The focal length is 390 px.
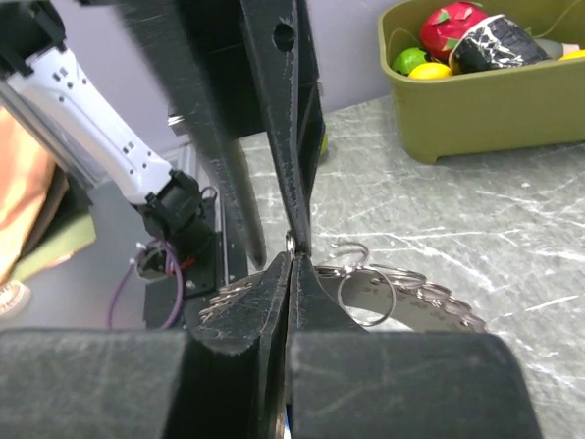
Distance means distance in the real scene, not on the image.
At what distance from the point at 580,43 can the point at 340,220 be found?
1.731 ft

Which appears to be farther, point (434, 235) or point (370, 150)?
point (370, 150)

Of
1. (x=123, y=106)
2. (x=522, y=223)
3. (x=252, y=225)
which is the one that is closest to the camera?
(x=252, y=225)

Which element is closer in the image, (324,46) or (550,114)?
(550,114)

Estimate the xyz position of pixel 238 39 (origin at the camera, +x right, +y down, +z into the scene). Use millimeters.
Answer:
(-22, -74, 158)

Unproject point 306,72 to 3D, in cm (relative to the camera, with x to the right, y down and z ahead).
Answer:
(0.6, -6.4, 16.7)

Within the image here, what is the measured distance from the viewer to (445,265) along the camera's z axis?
50.7cm

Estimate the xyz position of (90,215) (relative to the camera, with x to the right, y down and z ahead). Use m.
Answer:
(-0.397, -0.008, 0.771)

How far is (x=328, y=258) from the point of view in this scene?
56.5cm

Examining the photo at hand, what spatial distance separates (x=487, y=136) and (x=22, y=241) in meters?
0.842

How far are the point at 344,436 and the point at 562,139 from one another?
0.675 metres

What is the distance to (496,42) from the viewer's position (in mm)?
504

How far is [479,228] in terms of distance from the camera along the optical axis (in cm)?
52.9

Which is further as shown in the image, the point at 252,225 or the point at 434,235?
the point at 434,235

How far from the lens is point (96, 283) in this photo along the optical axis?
653mm

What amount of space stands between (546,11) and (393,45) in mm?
269

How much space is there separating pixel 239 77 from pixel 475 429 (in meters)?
0.168

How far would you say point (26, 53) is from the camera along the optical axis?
402 millimetres

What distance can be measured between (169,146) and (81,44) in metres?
0.250

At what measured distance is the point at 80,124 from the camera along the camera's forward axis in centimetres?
45.3

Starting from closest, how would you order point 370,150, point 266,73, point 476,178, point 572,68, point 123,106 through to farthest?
point 266,73 < point 572,68 < point 476,178 < point 370,150 < point 123,106

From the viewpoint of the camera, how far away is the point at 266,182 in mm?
711

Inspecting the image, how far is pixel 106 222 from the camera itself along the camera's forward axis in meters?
0.747
